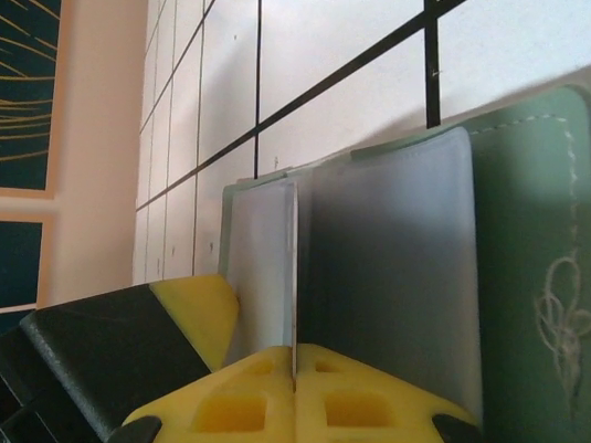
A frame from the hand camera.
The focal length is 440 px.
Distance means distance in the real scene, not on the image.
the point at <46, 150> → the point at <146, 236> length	24 cm.
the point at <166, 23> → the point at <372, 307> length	41 cm.
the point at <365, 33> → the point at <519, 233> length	7 cm.
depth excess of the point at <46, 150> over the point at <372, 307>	47 cm.
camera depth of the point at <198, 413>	7 cm.
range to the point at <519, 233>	7 cm.
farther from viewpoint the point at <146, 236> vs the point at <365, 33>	The point at <146, 236>.
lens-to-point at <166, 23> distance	42 cm.
